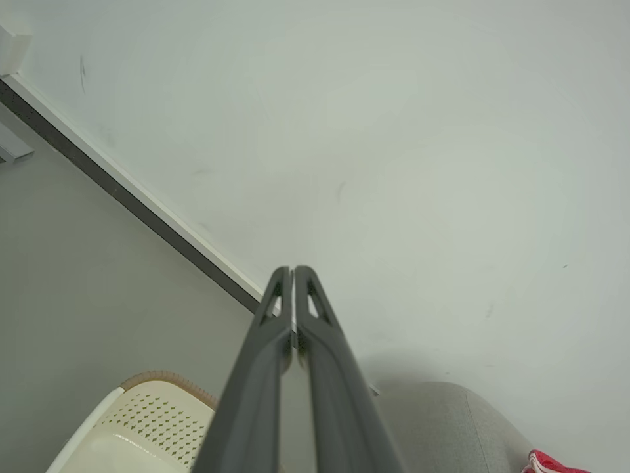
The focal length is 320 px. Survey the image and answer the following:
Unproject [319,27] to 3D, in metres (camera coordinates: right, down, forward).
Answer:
(0.007, -0.310, 0.485)

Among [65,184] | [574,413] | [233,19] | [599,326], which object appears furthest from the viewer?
[574,413]

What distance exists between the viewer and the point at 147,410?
1.307 ft

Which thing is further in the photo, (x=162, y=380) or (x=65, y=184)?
(x=65, y=184)

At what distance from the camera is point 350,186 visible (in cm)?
60.3

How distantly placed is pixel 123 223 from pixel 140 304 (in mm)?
186

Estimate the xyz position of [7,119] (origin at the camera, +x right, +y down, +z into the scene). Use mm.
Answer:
(-576, -222, 539)

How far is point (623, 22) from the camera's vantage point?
0.46 m

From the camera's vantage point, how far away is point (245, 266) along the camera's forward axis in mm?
711

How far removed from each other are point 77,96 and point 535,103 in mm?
776

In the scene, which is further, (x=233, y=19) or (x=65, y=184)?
(x=65, y=184)

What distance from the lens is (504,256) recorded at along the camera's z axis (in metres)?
0.65

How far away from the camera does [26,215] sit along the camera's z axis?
0.48 meters

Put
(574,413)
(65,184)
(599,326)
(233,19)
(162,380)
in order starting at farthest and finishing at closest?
(574,413) → (599,326) → (65,184) → (233,19) → (162,380)

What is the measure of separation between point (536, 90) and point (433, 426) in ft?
1.95

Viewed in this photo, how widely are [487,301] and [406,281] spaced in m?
0.18

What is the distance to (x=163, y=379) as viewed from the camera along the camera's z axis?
368 millimetres

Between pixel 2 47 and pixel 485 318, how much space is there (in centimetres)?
105.4

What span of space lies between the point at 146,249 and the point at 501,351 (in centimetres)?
83.7

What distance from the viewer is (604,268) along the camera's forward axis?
0.64 metres

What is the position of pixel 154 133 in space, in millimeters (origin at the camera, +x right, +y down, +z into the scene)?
(-299, -192, 576)

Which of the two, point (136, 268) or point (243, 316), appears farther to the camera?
point (243, 316)

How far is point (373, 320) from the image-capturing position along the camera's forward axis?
759 millimetres
